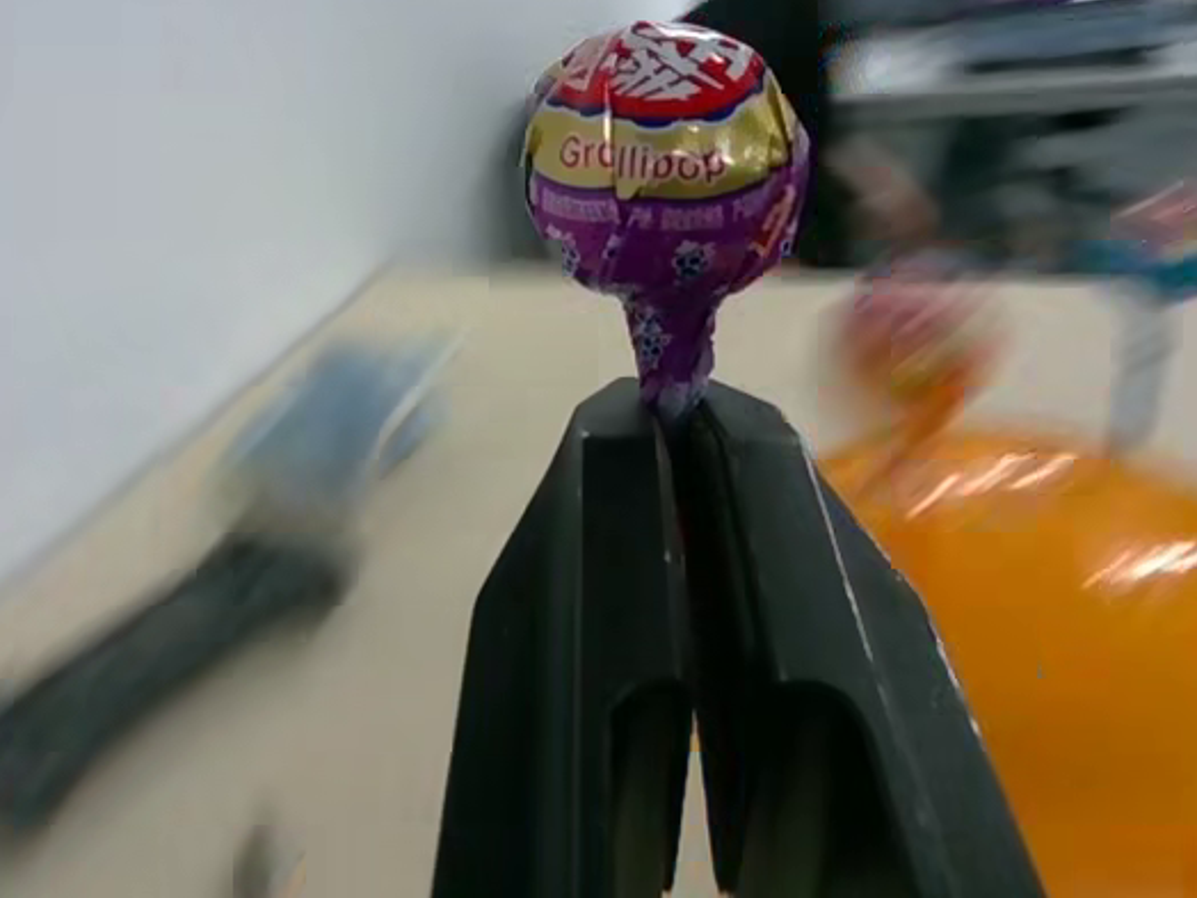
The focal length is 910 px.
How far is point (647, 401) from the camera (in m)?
0.09
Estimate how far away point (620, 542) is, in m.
0.07
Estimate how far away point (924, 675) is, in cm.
6.1
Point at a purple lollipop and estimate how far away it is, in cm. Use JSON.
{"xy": [663, 167], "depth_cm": 8.4}
